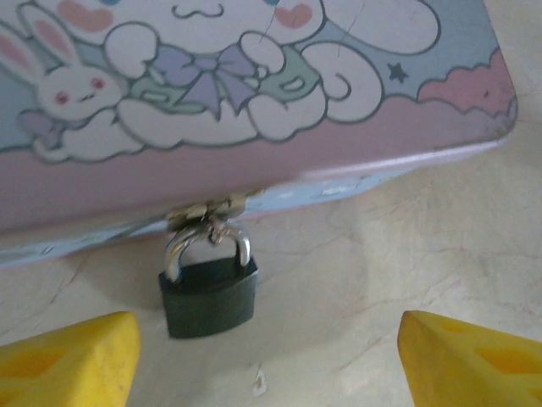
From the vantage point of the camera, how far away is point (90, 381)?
6.9cm

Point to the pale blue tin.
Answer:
[356,127]

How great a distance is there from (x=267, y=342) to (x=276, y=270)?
29 mm

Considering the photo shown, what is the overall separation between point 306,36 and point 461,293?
0.485 feet

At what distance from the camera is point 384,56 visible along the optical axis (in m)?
0.081

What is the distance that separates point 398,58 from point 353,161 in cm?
3.2

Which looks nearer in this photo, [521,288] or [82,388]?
[82,388]

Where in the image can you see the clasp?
[203,210]

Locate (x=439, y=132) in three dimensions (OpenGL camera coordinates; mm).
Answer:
(43, 18, -81)

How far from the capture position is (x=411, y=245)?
0.524ft

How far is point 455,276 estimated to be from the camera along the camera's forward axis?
0.535 feet

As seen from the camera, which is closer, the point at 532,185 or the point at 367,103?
the point at 367,103

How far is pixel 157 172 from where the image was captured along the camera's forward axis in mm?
61

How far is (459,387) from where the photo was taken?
0.067m

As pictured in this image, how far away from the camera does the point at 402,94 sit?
80 mm

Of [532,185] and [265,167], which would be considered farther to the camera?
[532,185]

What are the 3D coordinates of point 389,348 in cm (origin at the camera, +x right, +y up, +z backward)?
(5.5, -6.3, -14.6)

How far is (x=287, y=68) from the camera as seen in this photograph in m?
0.073

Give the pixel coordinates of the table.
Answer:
(406,254)
